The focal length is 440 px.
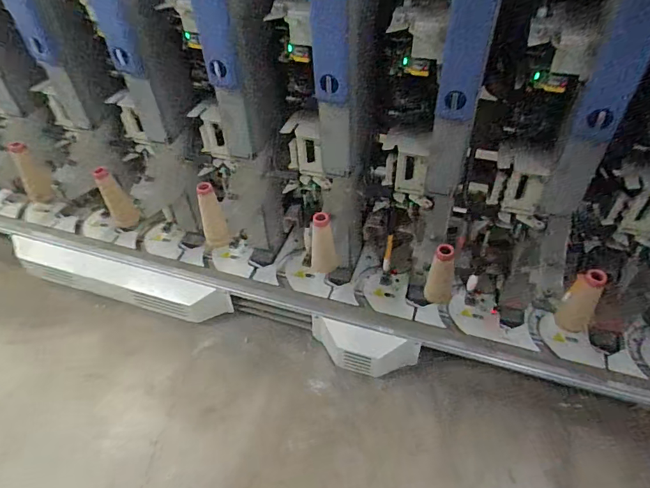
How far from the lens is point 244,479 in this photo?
1470mm

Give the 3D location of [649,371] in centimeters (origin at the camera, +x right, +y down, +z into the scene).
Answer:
(98.5, 38.7, 133.2)

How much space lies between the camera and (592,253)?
1174mm

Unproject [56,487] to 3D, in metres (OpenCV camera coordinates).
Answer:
(-0.824, 0.746, 1.346)

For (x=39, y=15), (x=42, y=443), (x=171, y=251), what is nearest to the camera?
(x=39, y=15)

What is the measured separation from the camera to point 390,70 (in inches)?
42.75

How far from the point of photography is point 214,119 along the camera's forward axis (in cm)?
134.5

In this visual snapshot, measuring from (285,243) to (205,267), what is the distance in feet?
1.097

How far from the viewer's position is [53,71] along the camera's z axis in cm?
136.1

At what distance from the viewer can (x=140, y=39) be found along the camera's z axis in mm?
1229

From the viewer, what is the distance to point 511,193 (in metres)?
1.154

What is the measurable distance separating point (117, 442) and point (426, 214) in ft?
4.172

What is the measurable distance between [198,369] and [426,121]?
119.9 cm

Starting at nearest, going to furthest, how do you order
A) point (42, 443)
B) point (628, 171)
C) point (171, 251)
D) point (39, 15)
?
point (628, 171), point (39, 15), point (42, 443), point (171, 251)

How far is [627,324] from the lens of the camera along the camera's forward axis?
121.4 cm

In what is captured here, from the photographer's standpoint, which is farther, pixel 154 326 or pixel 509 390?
pixel 154 326

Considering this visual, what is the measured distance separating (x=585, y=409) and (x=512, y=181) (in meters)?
0.794

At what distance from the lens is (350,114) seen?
3.727 ft

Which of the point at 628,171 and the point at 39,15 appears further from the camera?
the point at 39,15

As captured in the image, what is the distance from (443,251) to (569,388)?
31.65 inches

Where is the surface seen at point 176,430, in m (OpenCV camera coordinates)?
(-0.526, 0.659, 1.553)

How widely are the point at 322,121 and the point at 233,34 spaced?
1.034 ft

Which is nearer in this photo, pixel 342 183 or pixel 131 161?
pixel 342 183
